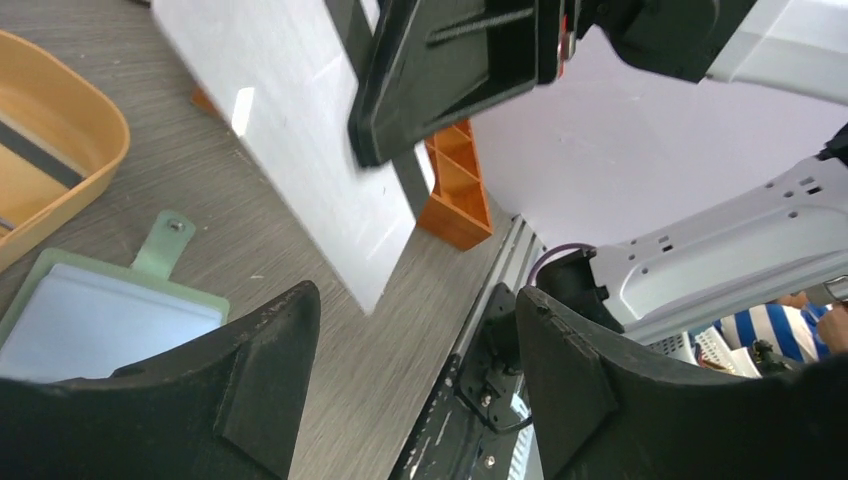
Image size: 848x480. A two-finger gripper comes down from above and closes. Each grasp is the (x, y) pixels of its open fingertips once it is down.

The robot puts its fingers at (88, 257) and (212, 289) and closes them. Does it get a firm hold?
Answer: No

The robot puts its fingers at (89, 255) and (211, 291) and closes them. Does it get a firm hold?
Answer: No

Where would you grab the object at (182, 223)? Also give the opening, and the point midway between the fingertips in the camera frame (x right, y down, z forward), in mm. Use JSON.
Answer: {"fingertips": [[117, 240], [203, 245]], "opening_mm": 49, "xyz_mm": [-163, 0, 269]}

